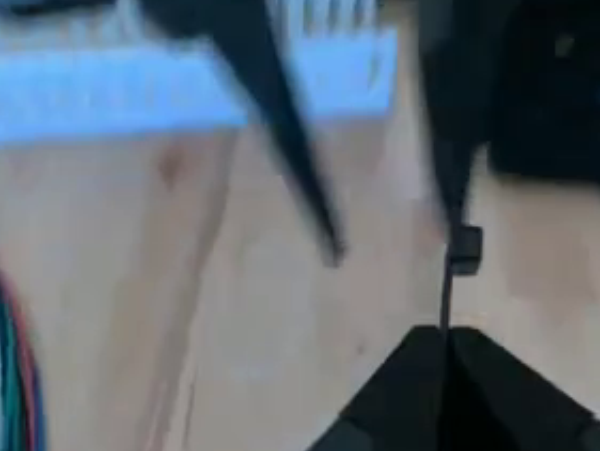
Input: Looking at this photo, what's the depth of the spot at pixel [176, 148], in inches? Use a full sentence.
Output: The camera sees the spot at pixel [176, 148] at a depth of 14.3 in.
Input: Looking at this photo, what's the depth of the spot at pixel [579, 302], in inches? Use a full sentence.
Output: The camera sees the spot at pixel [579, 302] at a depth of 11.8 in.
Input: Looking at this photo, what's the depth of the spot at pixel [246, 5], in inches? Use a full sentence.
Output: The camera sees the spot at pixel [246, 5] at a depth of 6.6 in.
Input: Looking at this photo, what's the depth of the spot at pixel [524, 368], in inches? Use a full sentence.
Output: The camera sees the spot at pixel [524, 368] at a depth of 3.4 in.
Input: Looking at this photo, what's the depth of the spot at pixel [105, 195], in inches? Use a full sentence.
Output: The camera sees the spot at pixel [105, 195] at a depth of 13.5 in.
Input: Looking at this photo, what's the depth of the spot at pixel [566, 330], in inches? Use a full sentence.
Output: The camera sees the spot at pixel [566, 330] at a depth of 11.5 in.
